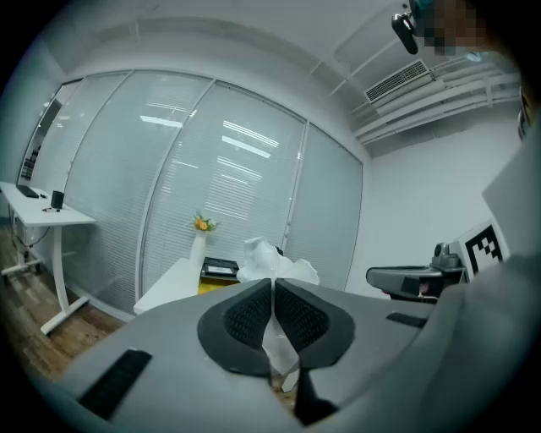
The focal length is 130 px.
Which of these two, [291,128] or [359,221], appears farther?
[359,221]

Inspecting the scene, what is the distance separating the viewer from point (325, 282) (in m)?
1.232

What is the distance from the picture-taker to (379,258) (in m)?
1.218

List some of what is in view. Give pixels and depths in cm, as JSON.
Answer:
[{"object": "yellow box", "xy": [213, 286], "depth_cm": 51.6}]

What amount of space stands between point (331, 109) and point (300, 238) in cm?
191.7

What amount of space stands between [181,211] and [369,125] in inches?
98.15

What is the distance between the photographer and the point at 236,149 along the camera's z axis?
0.946 m

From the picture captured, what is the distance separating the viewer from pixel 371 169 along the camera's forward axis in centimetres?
170.0

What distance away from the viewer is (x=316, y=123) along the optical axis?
1271 mm

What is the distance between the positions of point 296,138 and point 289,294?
1413 mm

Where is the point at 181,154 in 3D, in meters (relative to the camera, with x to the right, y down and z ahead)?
(-0.672, -0.462, 0.782)

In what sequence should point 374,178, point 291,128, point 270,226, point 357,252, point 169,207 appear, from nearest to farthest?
point 169,207
point 270,226
point 291,128
point 357,252
point 374,178

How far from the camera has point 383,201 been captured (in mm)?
1403

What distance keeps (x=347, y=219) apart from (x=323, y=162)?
28.83 inches

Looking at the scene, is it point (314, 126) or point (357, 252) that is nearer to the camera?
point (314, 126)

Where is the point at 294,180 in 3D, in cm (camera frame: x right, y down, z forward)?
(21.5, -32.9, 114.3)

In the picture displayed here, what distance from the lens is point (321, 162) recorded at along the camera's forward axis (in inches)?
50.67

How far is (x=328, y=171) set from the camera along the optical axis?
1.322 meters
